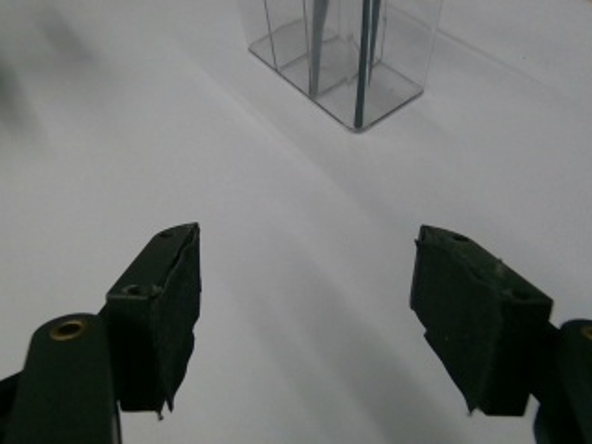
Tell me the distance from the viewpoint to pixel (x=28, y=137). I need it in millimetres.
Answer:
283 mm.
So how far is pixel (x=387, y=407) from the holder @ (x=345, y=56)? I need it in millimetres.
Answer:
169 mm.
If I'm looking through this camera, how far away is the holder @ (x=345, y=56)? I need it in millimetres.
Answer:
212 mm.
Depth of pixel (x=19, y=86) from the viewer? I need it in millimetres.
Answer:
319 mm.
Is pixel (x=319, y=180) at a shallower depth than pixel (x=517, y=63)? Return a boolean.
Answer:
True
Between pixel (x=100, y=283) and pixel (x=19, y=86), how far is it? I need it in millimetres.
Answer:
223 mm.
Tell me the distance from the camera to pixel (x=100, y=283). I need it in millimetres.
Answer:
210 mm.
